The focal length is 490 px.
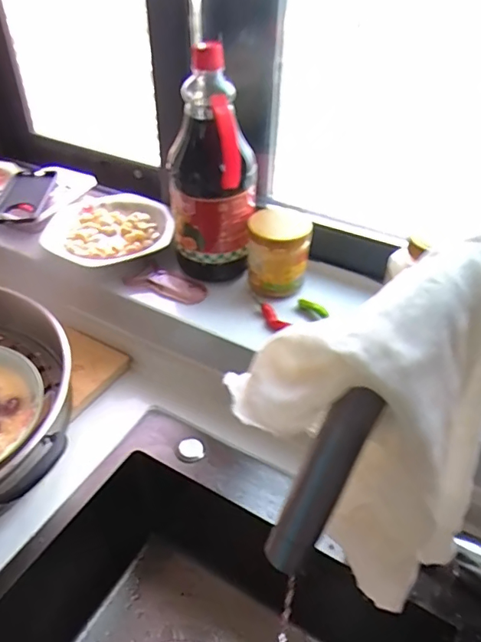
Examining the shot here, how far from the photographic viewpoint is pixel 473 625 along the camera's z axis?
1.540ft

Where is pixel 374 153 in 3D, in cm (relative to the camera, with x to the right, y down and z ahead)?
(23.1, -28.8, 83.4)

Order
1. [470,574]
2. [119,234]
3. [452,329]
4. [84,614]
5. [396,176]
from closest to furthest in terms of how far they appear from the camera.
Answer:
[452,329] → [470,574] → [84,614] → [119,234] → [396,176]

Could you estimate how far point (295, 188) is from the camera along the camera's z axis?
783 millimetres

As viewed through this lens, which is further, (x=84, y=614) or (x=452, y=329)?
(x=84, y=614)

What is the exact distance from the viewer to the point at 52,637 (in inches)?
23.29

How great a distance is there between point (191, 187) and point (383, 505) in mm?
460

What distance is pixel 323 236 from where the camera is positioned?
649 mm

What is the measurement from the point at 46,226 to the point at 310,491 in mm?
670

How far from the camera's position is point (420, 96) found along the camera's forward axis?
80.4cm

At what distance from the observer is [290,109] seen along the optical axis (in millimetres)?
686

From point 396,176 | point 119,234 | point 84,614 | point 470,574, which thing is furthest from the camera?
point 396,176

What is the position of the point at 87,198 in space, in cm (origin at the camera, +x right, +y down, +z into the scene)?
(-26.2, -21.0, 83.2)

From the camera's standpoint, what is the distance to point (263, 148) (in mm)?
687

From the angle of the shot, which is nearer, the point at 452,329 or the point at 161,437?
the point at 452,329

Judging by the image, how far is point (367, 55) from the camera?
733 mm

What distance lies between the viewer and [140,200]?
0.81 metres

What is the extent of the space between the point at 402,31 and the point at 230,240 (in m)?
0.43

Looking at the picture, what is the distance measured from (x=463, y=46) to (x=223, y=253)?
534 millimetres

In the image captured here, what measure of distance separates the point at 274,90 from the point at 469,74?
1.260 feet

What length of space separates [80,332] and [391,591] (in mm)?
579

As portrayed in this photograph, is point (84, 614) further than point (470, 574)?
Yes

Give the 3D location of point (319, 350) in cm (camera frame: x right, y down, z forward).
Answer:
(3.3, 1.2, 20.3)
